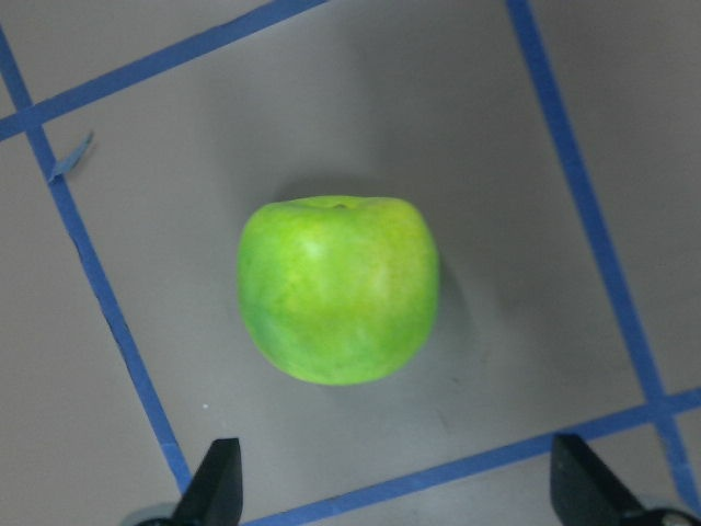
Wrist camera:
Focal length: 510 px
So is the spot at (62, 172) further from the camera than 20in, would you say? no
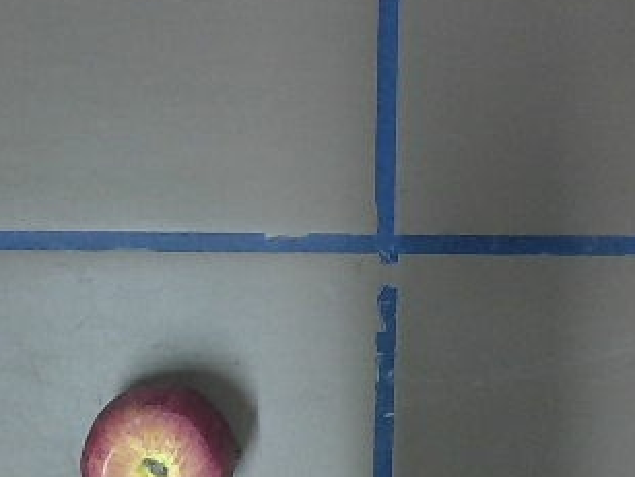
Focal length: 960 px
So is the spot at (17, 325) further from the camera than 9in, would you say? yes
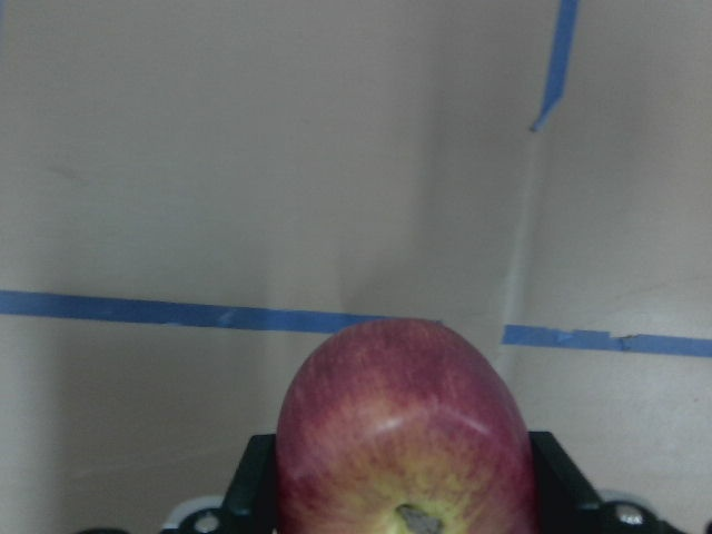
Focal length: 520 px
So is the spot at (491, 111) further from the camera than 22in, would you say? no
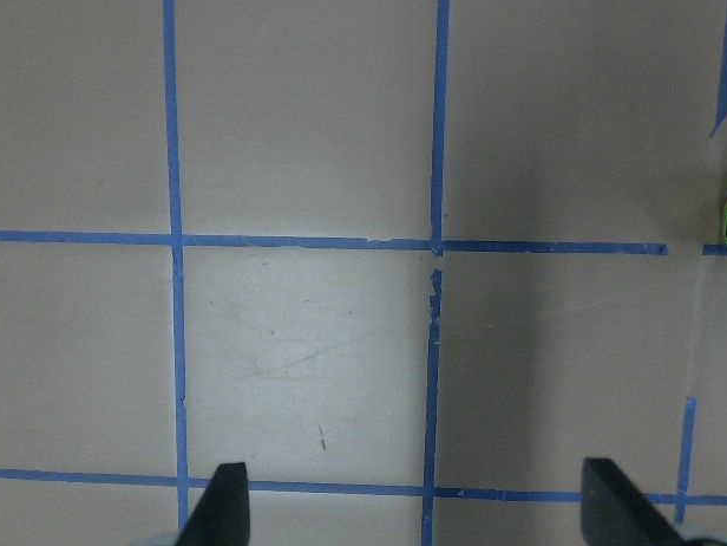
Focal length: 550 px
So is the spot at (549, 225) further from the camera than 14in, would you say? yes
